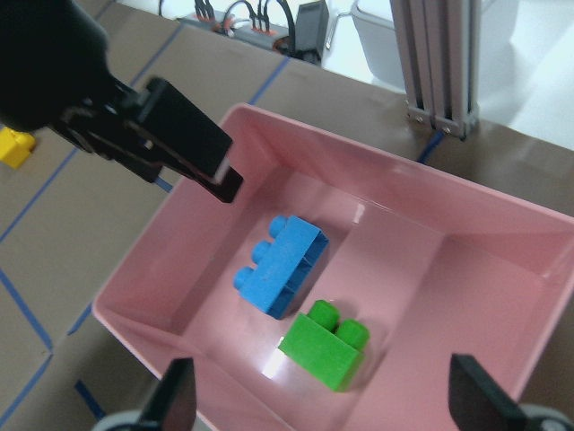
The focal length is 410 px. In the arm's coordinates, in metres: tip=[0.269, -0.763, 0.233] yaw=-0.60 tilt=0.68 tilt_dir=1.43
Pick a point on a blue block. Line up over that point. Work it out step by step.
Blue block: at (270, 286)
Spot straight below the gripper: (398, 408)
Offset right in the picture ≈ -0.101 m
Offset up in the picture ≈ 0.108 m
Picture right, in the arm's axes = (cos(yaw), sin(yaw)) = (cos(-0.60), sin(-0.60)) = (0.825, -0.565)
Picture up, in the arm's axes = (-sin(yaw), cos(yaw)) = (0.565, 0.825)
Move = offset right × picture right + offset up × picture up = -0.101 × (0.825, -0.565) + 0.108 × (0.565, 0.825) = (-0.022, 0.146) m
Goal = tip + move = (0.269, -0.763) + (-0.022, 0.146) = (0.247, -0.617) m
Distance to move = √((-0.022)² + 0.146²) = 0.148 m
Lined up to begin with (within 0.02 m)? 0.148 ≥ 0.02, so no
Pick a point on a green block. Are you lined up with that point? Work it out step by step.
Green block: at (332, 355)
Spot straight below the gripper: (398, 408)
Offset right in the picture ≈ -0.046 m
Offset up in the picture ≈ 0.041 m
Picture right, in the arm's axes = (cos(yaw), sin(yaw)) = (cos(-0.60), sin(-0.60)) = (0.825, -0.565)
Picture up, in the arm's axes = (-sin(yaw), cos(yaw)) = (0.565, 0.825)
Move = offset right × picture right + offset up × picture up = -0.046 × (0.825, -0.565) + 0.041 × (0.565, 0.825) = (-0.015, 0.060) m
Goal = tip + move = (0.269, -0.763) + (-0.015, 0.060) = (0.254, -0.703) m
Distance to move = √((-0.015)² + 0.060²) = 0.062 m
Lined up (within 0.02 m)? 0.062 ≥ 0.02, so no
